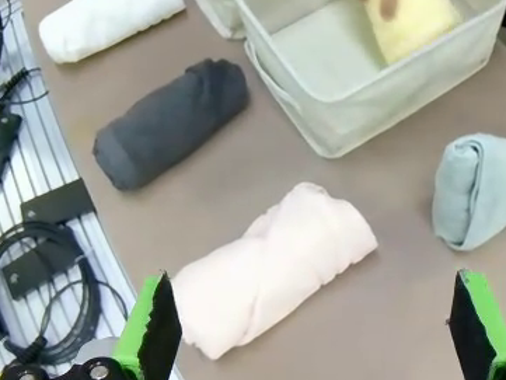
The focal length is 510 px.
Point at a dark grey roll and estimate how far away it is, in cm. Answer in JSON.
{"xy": [177, 117], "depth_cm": 58.4}
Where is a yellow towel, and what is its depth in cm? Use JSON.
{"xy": [426, 14], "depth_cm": 59.0}
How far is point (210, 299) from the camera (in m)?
0.487
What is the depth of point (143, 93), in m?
0.682
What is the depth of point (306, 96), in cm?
52.9
